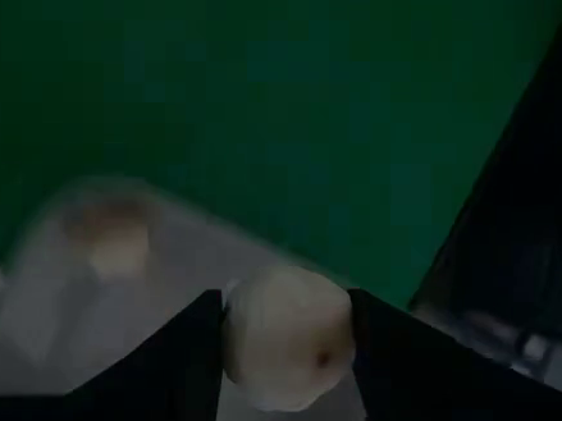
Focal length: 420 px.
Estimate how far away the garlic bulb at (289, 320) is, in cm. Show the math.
Real span ≈ 3.5 cm
Endpoints: (289, 265), (289, 411)
Span in pixels = 411 − 265 = 146 px
Distance = focal length × real span ÷ span in pixels = 420 × 3.5 ÷ 146 = 10.1 cm
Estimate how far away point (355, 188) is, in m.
0.275
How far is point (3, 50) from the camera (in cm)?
17.3
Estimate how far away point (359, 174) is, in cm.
27.3
